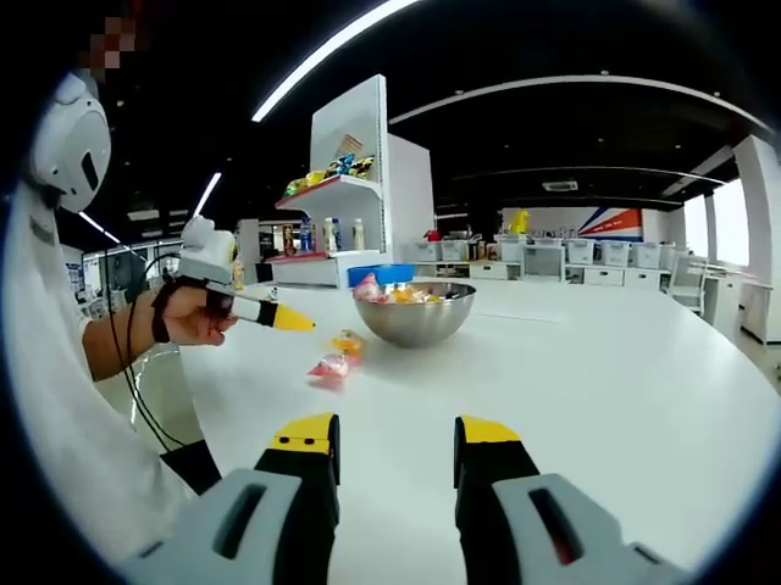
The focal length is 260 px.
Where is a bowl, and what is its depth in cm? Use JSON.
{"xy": [416, 323], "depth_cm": 34.1}
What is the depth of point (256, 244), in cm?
669.4
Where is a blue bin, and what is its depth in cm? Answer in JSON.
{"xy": [386, 273], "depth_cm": 110.9}
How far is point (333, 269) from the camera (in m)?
1.145
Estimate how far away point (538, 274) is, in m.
2.185
